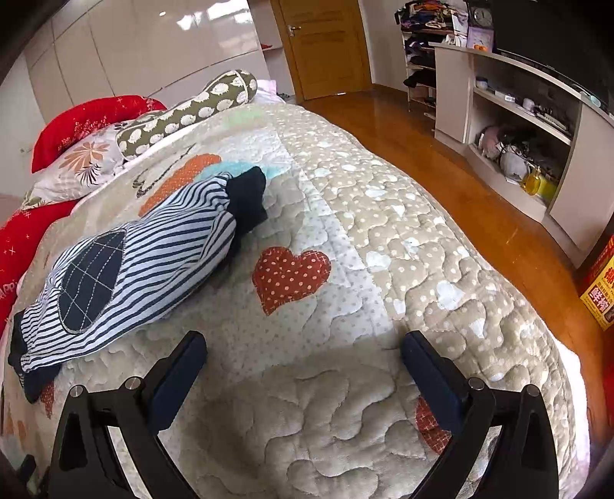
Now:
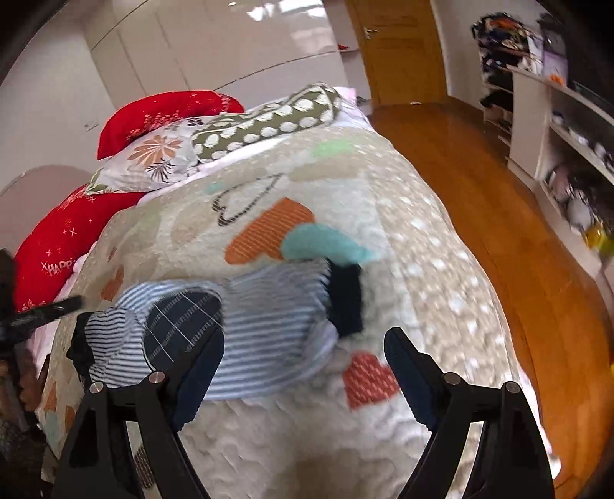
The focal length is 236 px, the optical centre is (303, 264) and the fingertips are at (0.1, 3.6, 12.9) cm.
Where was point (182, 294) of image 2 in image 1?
[94, 242]
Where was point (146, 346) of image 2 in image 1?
[61, 306]
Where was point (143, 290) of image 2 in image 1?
[64, 258]
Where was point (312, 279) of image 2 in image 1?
[209, 183]
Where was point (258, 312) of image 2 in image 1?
[156, 227]
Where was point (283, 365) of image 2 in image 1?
[180, 273]
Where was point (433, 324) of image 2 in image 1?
[352, 211]
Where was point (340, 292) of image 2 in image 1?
[237, 187]
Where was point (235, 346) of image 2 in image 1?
[132, 263]
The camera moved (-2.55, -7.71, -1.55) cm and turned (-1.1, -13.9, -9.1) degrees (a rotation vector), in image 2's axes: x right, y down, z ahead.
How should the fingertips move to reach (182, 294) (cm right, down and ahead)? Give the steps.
Same point in image 1: (94, 242)
Lens distortion: too large to triangulate
Depth ~ 20.3 cm
Right of the camera ~ -11.5 cm
Down from the camera ~ 2.9 cm
Offset = (right, down, depth) - fingertips = (-11.5, 2.9, 20.3) - (0.1, 3.6, 12.9) = (-11.6, -0.7, 7.4) cm
Between the fingers? no
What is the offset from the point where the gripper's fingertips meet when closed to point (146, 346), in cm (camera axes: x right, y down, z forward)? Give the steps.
Same point in image 1: (61, 306)
Lens distortion: too large to triangulate
Depth ~ 18.5 cm
Right of the camera ~ -15.5 cm
Down from the camera ~ 8.1 cm
Offset = (right, down, depth) - fingertips = (-15.5, 8.1, 18.5) - (0.1, 3.6, 12.9) = (-15.6, 4.5, 5.6) cm
Between the fingers? no
